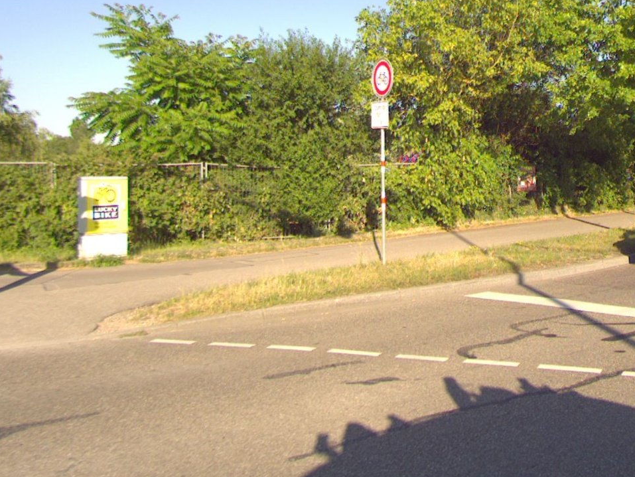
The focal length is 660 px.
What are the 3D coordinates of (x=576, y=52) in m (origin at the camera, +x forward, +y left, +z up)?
(15.52, -6.51, 4.48)

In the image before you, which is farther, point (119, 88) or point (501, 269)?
point (119, 88)

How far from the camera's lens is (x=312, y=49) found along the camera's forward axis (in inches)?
651

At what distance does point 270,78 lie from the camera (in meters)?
16.4

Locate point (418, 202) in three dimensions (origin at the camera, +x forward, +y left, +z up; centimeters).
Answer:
(1855, -286, 94)

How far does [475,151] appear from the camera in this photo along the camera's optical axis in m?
19.6

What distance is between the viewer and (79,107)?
1783cm

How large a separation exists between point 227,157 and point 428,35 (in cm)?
570

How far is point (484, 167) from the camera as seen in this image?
18.5 meters

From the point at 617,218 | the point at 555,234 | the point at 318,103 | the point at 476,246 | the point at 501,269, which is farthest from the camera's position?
the point at 617,218

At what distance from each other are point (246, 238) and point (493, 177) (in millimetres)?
8002

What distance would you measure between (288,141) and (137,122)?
361 cm

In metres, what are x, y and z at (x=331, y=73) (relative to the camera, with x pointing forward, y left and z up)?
(16.89, -0.35, 4.08)

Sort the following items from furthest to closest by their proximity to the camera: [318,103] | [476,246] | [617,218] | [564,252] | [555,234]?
[617,218], [318,103], [555,234], [476,246], [564,252]

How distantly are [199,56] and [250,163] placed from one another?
3.54m

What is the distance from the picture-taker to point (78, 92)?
1782 cm

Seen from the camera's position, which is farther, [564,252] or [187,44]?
[187,44]

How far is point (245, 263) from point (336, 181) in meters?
6.01

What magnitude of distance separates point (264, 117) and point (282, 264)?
6.36m

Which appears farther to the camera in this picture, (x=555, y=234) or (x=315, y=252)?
(x=555, y=234)

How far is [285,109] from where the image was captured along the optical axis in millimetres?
17124

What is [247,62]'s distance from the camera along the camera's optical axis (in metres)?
17.3

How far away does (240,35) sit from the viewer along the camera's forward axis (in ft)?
60.1
